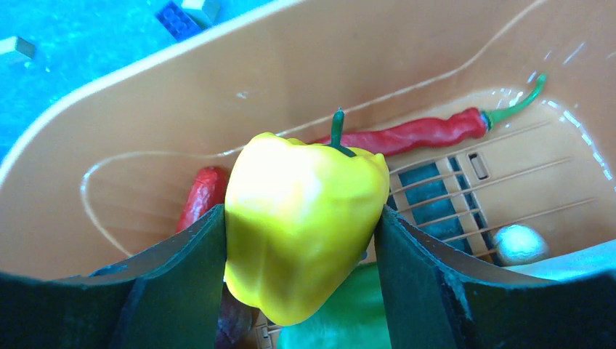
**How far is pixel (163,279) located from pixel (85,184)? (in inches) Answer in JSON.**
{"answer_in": 6.7}

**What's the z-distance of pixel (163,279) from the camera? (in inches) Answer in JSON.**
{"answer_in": 2.9}

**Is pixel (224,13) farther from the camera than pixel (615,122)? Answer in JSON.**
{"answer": true}

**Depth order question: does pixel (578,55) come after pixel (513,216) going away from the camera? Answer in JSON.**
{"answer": false}

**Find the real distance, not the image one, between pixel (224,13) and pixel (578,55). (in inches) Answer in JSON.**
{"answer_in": 14.1}

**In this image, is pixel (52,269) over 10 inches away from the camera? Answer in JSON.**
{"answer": false}

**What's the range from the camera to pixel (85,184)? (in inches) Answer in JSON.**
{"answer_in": 8.0}

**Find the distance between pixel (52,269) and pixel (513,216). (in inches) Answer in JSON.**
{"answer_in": 12.4}

